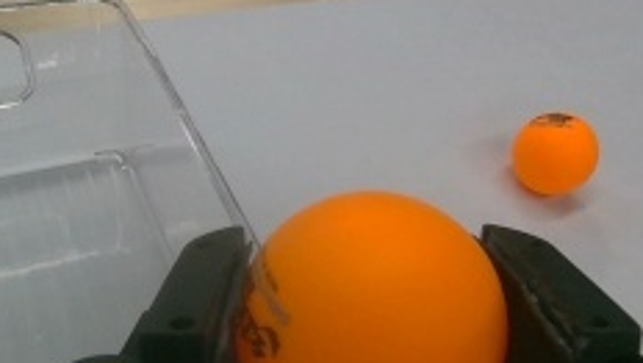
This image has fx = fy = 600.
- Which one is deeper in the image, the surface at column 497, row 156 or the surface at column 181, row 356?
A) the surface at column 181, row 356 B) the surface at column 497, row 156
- B
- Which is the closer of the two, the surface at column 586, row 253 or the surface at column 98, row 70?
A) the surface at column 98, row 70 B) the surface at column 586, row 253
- A
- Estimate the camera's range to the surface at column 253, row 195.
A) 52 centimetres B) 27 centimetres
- B
